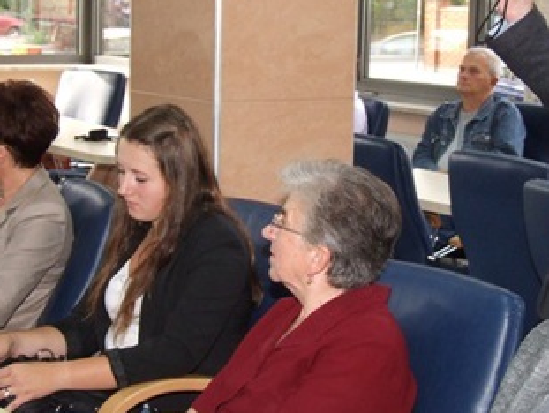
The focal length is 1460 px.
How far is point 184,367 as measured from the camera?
10.5 ft

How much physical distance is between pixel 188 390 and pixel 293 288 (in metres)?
0.52

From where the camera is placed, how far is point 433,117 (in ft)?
22.8

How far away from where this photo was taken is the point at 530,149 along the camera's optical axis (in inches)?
263

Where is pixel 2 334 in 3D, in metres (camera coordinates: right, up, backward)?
(-0.66, -0.31, -3.51)

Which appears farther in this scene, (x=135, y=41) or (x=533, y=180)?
(x=135, y=41)

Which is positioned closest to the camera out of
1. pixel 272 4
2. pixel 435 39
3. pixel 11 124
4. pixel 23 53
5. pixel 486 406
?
pixel 486 406

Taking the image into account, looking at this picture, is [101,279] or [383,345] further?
[101,279]

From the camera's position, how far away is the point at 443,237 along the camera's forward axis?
619 centimetres

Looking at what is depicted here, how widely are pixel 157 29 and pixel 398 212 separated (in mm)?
2097

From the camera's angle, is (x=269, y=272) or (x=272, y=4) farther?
(x=272, y=4)

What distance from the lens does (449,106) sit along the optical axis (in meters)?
6.87

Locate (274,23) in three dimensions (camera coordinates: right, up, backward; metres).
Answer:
(0.00, 0.57, -4.53)

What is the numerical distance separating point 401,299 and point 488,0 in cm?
599

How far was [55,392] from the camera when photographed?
3.29 metres

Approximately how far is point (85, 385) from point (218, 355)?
30 cm

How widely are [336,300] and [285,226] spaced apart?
6.8 inches

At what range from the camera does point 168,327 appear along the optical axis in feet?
10.5

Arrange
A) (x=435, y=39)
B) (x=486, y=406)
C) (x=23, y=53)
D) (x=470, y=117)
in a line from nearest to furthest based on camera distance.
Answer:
(x=486, y=406), (x=470, y=117), (x=435, y=39), (x=23, y=53)

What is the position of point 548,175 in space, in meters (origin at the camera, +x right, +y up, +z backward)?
(0.79, 0.09, -4.23)

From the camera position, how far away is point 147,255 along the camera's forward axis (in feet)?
10.9

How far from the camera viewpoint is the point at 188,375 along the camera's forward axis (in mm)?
3196

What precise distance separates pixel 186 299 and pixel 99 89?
16.0ft
